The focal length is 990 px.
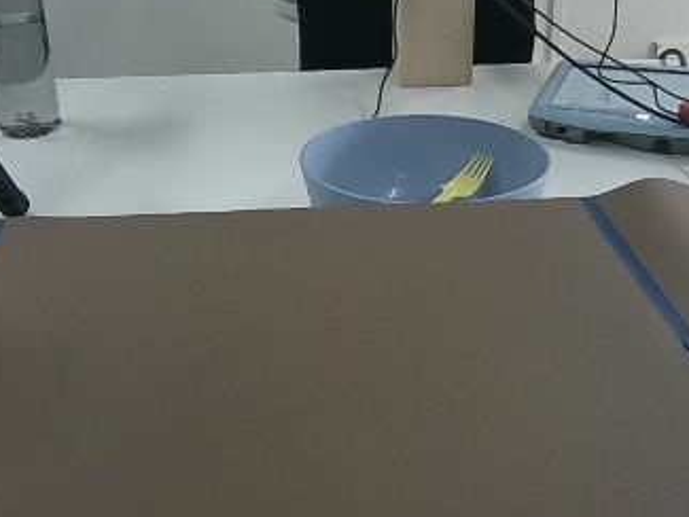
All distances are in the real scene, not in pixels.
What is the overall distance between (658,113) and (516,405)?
0.672m

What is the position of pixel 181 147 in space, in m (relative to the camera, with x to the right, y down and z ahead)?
(-0.175, -0.120, 1.061)

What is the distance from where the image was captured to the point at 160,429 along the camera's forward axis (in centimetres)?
45.2

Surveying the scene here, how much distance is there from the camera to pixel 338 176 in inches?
31.75

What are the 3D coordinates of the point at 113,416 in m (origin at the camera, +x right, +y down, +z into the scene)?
(-0.108, 0.074, 0.463)

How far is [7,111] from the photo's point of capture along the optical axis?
109.2 cm

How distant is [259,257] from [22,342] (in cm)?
15.1

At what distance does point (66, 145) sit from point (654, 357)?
754mm

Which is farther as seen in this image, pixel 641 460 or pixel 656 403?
pixel 656 403

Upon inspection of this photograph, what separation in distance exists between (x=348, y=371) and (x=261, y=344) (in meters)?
0.052

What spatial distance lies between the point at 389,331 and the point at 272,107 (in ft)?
2.288

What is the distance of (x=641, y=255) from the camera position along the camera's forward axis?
0.598 m

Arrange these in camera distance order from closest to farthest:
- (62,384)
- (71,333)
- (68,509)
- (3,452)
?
(68,509) < (3,452) < (62,384) < (71,333)

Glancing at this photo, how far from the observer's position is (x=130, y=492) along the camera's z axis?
0.414 metres

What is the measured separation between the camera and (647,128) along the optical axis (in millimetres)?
1018

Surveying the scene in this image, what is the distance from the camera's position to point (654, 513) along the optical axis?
0.398 meters

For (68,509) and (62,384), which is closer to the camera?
(68,509)

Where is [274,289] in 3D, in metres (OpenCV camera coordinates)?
(-0.040, 0.018, 0.569)

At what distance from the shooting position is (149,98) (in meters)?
1.211

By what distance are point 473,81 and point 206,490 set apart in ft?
3.022

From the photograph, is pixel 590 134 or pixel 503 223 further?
pixel 590 134

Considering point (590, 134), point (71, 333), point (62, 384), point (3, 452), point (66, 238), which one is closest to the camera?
point (3, 452)

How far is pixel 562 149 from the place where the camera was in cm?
103.7
